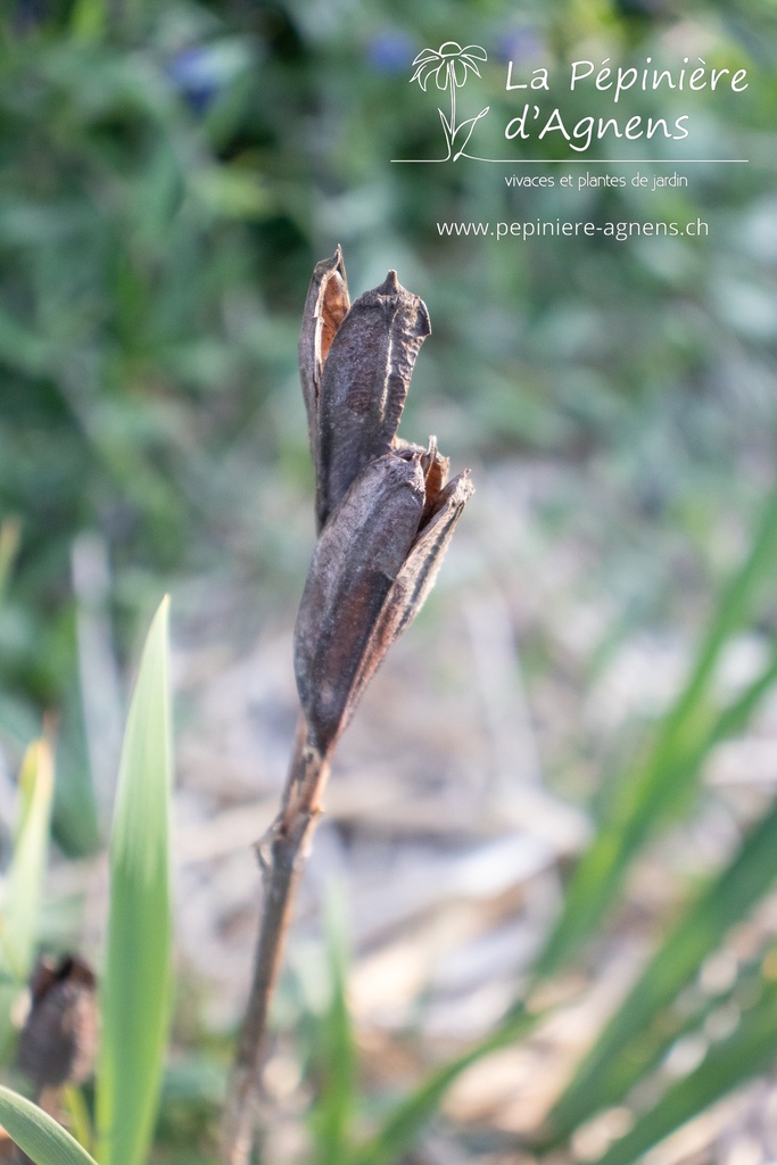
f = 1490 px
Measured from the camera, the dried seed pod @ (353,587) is 203 mm away.
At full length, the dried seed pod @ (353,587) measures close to 41 mm.
